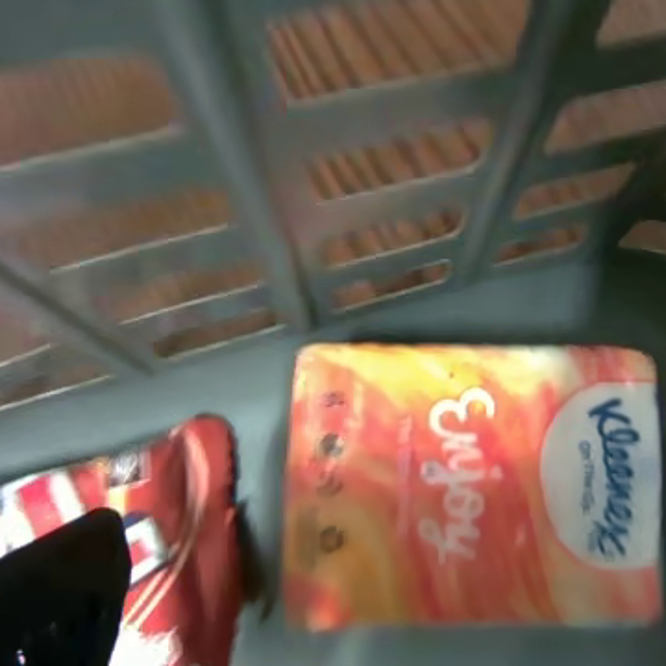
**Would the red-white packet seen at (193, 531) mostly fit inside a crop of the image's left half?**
Yes

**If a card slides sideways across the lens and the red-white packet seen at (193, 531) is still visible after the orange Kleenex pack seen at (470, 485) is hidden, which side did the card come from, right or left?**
Right

